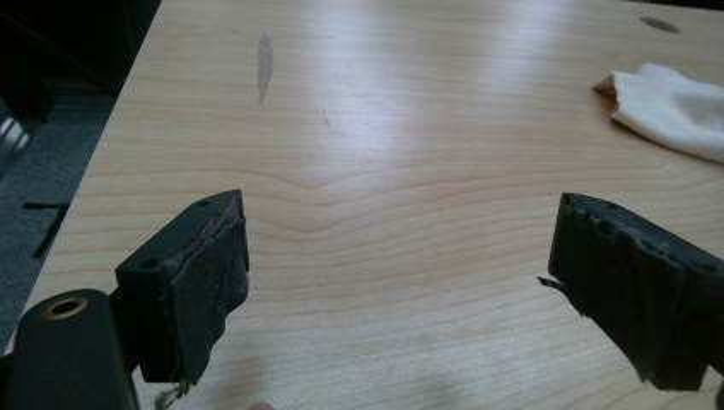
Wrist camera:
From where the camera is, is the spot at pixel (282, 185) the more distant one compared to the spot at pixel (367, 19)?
no

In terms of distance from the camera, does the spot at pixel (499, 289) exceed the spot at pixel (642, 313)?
yes

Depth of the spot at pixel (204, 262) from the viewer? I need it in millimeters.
71

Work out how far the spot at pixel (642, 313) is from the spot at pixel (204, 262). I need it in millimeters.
84

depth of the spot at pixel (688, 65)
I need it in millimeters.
366

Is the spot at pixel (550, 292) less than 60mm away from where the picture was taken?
no

